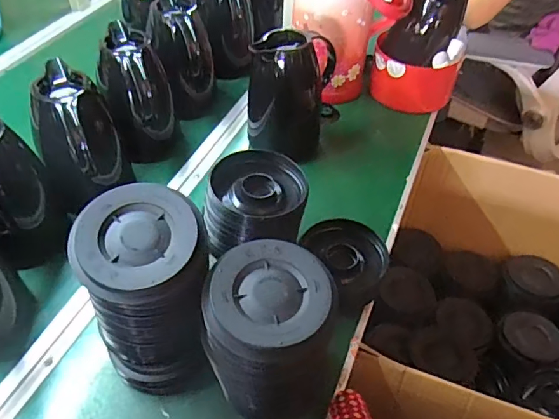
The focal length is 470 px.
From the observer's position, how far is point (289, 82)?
30.17 inches

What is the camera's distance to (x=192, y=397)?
559 millimetres

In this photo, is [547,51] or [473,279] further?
[547,51]

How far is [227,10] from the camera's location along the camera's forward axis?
95.8 cm

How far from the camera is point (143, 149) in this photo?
82.4cm

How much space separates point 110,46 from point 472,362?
0.823m

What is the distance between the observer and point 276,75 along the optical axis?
0.756 metres

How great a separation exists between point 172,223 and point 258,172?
0.619ft

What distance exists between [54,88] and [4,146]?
0.380 ft

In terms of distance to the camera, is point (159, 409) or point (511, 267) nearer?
point (159, 409)

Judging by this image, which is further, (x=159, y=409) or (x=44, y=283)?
(x=44, y=283)

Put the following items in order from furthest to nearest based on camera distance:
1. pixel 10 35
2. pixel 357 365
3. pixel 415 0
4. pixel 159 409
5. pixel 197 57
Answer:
pixel 10 35, pixel 415 0, pixel 197 57, pixel 357 365, pixel 159 409

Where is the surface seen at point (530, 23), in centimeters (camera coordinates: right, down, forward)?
(68.7, -50.9, 130.7)

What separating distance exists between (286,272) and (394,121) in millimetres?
618

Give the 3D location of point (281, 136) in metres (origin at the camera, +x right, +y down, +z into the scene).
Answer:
(0.004, -0.126, 0.813)

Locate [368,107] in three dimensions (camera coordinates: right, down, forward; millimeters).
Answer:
(189, -218, 1015)

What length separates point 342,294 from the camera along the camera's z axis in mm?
636

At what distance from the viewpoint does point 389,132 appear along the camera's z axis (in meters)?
0.932

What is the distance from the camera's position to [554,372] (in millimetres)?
838

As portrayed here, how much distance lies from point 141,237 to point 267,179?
210 mm

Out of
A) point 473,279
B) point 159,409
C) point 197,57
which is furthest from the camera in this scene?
point 473,279

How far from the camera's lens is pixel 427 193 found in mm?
1026

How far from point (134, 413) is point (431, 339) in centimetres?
56.4
